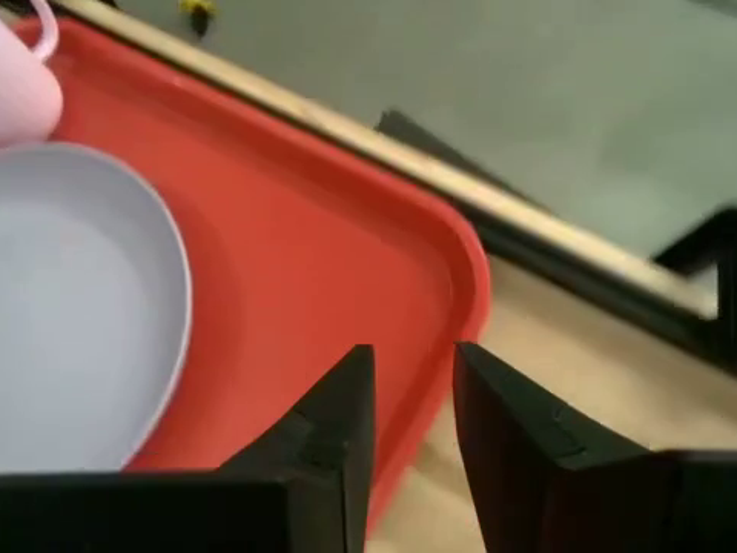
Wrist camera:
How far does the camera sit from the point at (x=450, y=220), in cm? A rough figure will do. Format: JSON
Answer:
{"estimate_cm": 31}
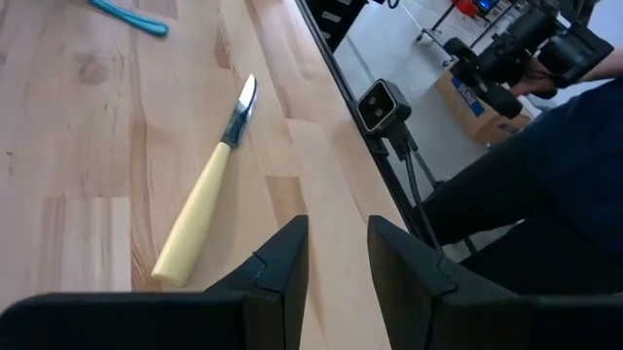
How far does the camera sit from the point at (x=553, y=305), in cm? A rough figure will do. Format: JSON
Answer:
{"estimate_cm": 3}
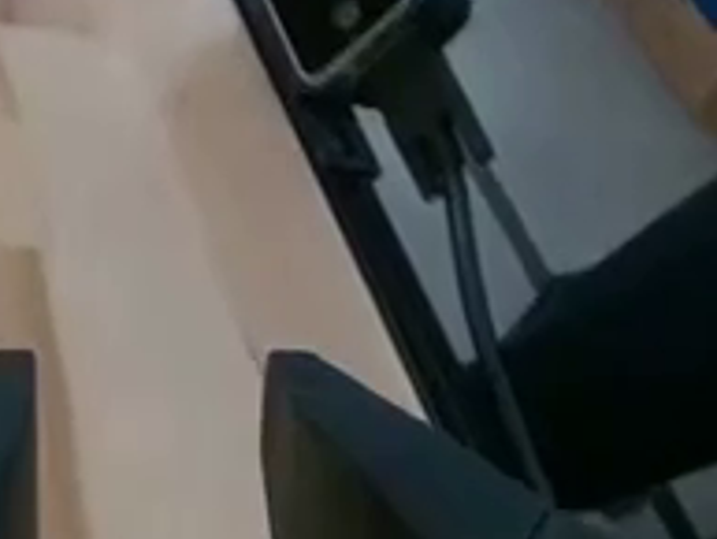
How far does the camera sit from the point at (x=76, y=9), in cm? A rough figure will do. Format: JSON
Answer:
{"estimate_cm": 32}
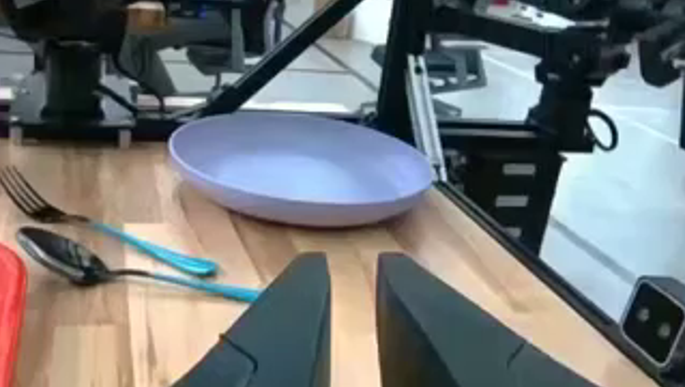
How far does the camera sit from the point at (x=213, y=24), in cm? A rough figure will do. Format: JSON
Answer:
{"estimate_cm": 270}
